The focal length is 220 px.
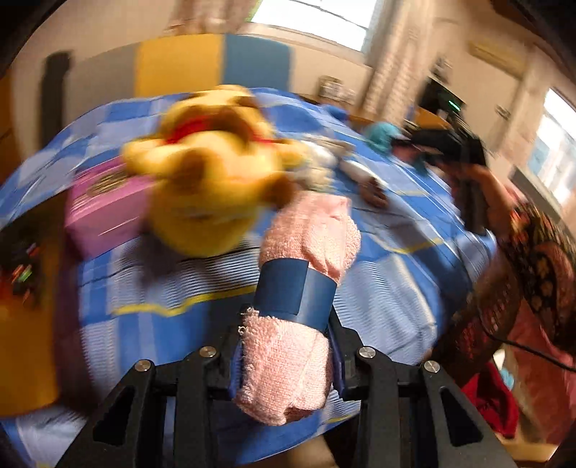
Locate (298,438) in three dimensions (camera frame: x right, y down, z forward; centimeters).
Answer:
(1.1, 15.3, 13.3)

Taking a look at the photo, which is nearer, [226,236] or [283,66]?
[226,236]

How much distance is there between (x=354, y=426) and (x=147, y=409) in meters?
0.256

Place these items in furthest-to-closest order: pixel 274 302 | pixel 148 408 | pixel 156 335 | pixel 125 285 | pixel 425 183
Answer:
pixel 425 183
pixel 125 285
pixel 156 335
pixel 274 302
pixel 148 408

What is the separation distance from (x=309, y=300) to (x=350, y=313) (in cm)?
12.2

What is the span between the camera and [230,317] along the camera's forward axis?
0.579 ft

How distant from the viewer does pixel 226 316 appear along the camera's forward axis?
177 millimetres

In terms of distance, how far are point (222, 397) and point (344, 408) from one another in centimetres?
14.6

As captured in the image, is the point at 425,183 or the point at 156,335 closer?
the point at 156,335

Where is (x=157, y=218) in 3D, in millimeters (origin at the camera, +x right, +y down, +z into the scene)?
(-108, -28, 163)

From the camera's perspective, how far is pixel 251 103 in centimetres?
24.0

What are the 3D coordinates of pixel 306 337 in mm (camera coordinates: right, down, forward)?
(9, 36, 87)

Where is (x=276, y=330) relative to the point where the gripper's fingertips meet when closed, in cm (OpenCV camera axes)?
(-0.4, -0.2, -4.3)

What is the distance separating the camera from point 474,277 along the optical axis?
0.954ft

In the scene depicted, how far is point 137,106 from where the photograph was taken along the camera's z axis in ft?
1.532

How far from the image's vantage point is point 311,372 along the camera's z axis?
79mm

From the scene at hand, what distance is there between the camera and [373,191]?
0.370 meters

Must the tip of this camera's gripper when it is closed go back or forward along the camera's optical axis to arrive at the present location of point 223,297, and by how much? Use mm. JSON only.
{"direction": "forward", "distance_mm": 58}

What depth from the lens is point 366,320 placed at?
197mm

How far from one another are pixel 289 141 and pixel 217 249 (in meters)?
0.157

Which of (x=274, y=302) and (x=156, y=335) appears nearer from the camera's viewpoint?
(x=274, y=302)

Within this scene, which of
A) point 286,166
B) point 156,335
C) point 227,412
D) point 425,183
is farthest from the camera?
point 425,183

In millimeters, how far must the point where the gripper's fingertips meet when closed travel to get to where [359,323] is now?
101

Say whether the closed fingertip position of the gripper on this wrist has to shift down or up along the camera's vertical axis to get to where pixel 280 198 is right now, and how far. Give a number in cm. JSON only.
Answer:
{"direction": "up", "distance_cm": 6.6}

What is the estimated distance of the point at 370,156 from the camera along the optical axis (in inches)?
22.10

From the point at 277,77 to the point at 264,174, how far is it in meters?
1.074

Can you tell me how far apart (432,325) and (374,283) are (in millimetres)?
95
